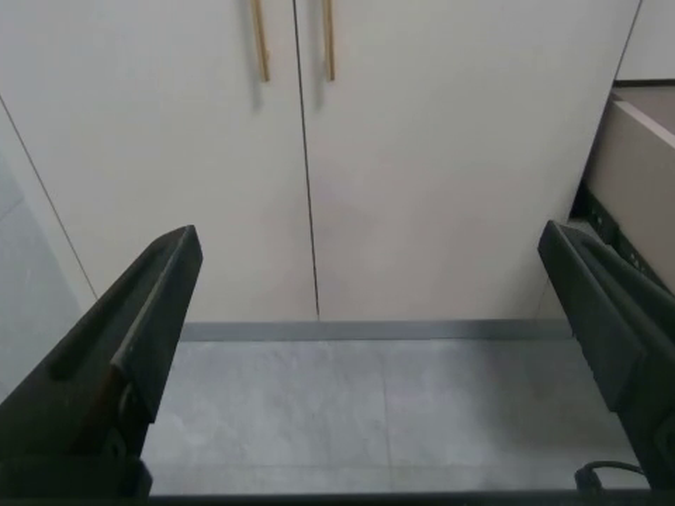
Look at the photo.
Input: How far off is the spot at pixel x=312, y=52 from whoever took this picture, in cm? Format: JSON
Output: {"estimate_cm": 57.3}
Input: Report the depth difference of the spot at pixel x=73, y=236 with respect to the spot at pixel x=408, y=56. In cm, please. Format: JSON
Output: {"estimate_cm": 16.1}
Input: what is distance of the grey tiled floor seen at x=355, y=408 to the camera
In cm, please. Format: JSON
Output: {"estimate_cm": 86.1}
